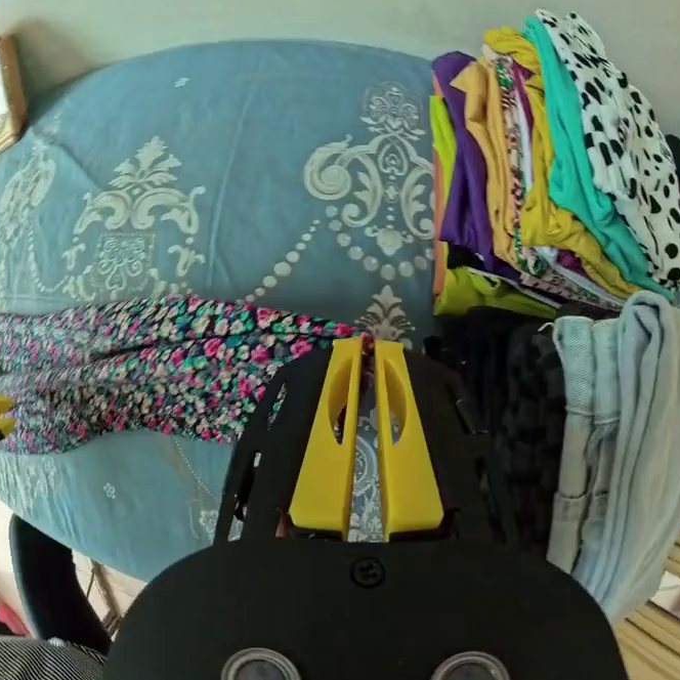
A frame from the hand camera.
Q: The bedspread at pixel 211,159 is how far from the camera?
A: 41.9 cm
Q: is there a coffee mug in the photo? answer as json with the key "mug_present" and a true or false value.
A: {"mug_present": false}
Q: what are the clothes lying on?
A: they're on a surface covered with a blue cloth that has a pale ornate pattern.
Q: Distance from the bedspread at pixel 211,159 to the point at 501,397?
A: 55.7 cm
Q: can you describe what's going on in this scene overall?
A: a gripper with yellow fingers is at one end of a floral garment that's stretched out flat. off to the right there are folded clothes in two groups, one brightly coloured and the other with black and light blue denim-like items. it looks like laundry being sorted or folded.
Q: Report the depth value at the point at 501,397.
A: 25.2 cm
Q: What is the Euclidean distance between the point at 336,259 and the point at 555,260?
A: 29.4 cm
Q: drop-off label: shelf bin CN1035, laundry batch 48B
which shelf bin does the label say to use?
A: the label says to use shelf bin CN1035.
